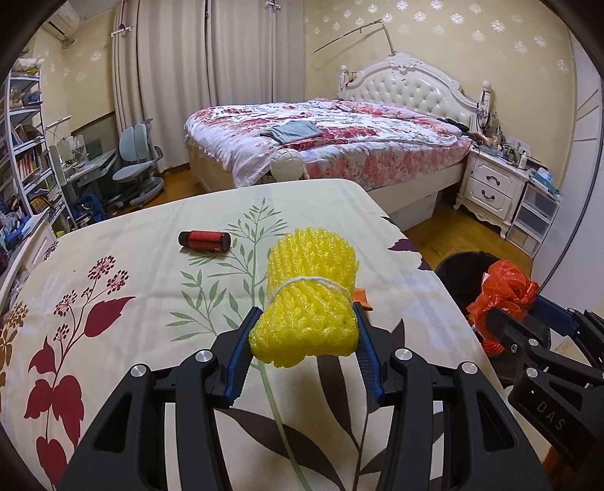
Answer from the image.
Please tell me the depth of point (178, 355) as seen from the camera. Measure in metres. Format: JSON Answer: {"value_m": 0.16}
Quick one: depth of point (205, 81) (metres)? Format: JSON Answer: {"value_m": 1.96}
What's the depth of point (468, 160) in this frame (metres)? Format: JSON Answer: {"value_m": 1.35}
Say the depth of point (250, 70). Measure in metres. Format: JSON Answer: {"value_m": 2.16}
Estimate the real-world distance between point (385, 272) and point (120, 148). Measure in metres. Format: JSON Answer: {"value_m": 2.65}
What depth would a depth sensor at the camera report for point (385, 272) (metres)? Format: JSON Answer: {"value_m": 0.24}
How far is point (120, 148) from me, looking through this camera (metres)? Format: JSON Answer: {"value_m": 1.64}
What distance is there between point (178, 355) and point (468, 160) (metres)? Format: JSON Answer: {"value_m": 1.99}
